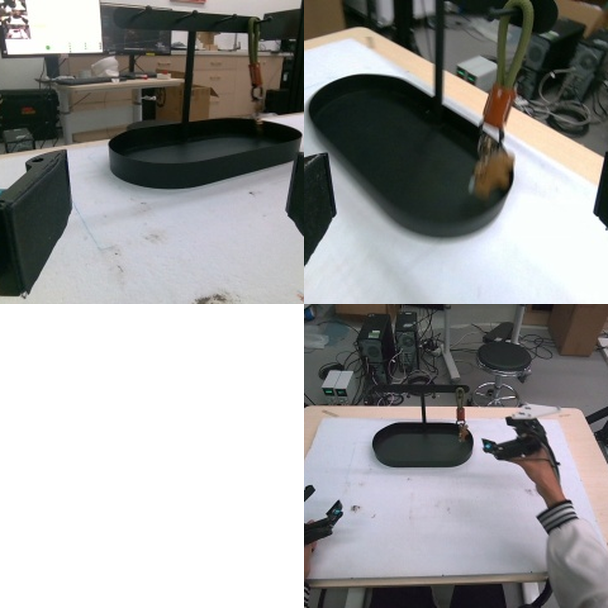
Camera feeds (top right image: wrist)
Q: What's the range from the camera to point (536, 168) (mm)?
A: 346 mm
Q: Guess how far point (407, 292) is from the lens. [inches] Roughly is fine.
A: 9 in
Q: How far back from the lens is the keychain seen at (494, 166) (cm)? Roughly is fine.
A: 27 cm
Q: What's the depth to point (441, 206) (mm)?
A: 288 mm
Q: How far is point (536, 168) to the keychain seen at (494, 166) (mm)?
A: 95 mm
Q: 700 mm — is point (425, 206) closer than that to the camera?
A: yep
